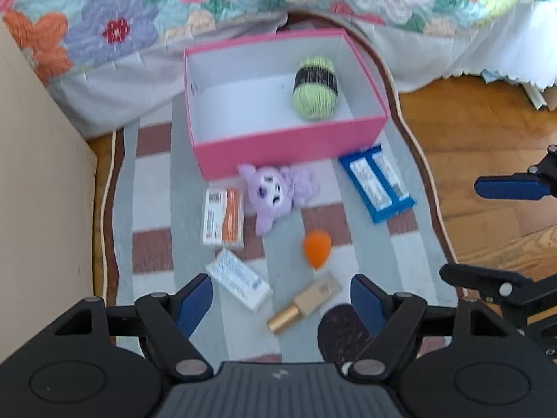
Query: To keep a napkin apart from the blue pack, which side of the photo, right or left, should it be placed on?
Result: Left.
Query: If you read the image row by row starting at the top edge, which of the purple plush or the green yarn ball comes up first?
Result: The green yarn ball.
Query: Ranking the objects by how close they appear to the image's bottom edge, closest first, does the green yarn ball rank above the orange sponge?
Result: No.
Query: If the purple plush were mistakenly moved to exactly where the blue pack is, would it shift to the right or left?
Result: Right.
